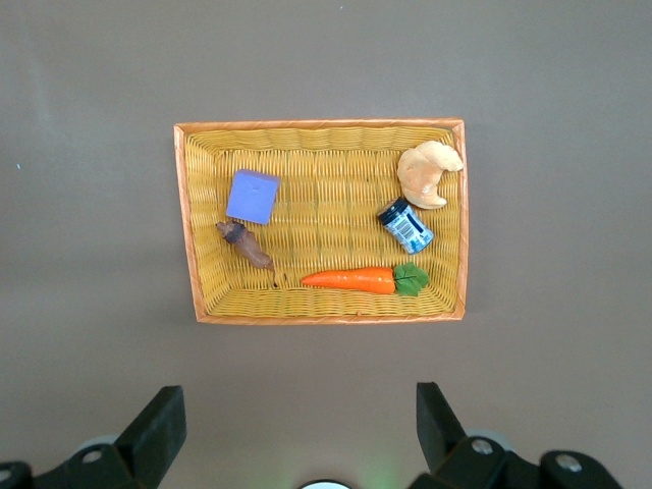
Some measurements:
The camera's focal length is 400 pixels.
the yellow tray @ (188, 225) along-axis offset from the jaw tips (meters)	0.39
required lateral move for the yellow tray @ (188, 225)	left
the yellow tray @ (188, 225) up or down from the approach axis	up
